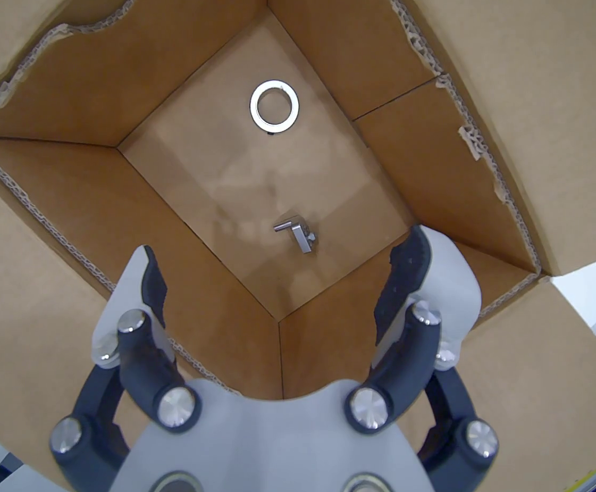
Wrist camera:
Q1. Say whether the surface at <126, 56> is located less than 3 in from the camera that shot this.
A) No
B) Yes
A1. A) No

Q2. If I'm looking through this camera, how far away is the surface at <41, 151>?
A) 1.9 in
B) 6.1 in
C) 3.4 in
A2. B) 6.1 in

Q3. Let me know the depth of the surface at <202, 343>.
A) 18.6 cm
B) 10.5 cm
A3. A) 18.6 cm

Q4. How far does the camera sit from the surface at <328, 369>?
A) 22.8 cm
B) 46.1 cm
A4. A) 22.8 cm

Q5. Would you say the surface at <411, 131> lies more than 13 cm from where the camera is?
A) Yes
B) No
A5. A) Yes

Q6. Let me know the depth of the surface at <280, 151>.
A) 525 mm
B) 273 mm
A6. B) 273 mm

